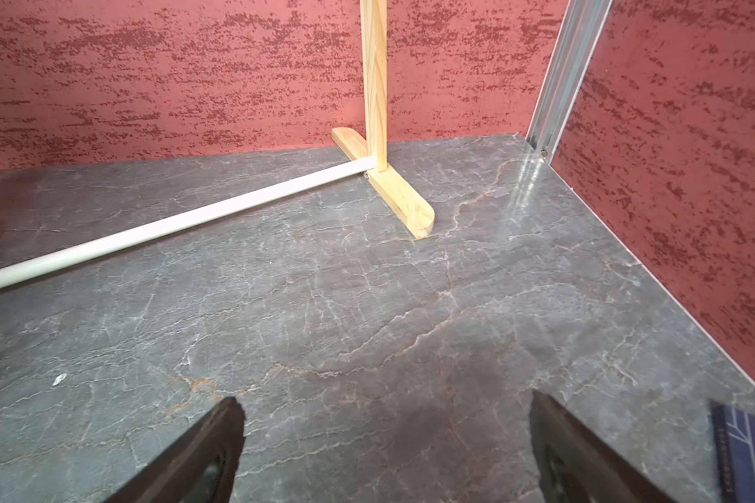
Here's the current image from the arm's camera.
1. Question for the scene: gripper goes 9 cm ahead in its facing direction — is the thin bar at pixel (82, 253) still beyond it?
yes
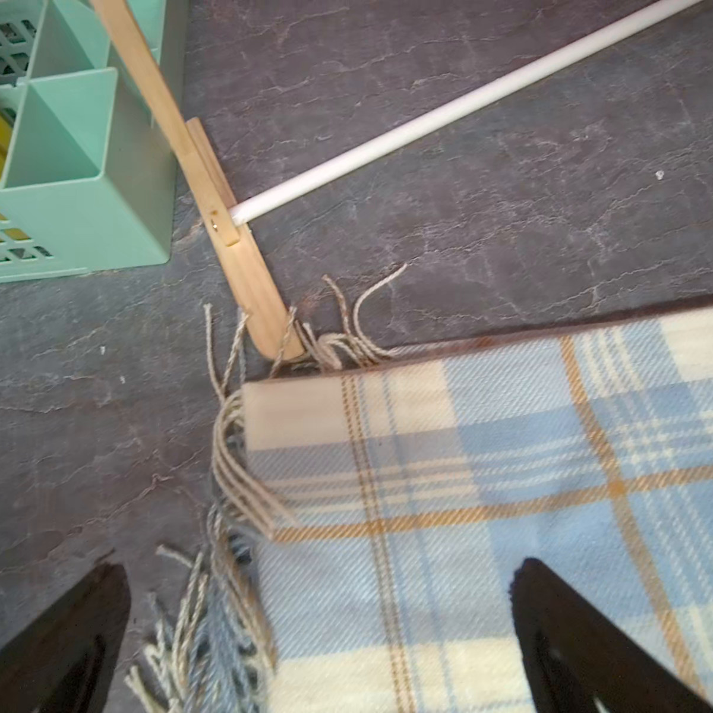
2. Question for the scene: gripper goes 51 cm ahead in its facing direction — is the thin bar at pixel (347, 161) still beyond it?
no
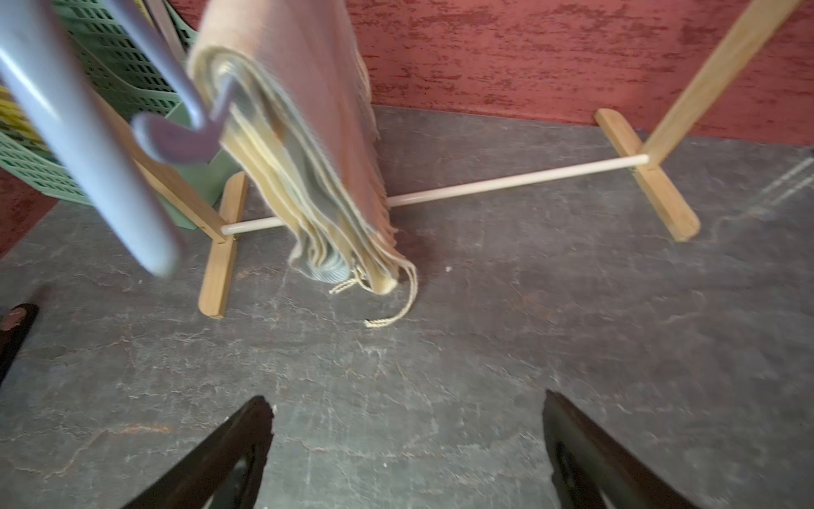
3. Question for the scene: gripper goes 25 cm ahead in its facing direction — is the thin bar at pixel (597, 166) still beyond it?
yes
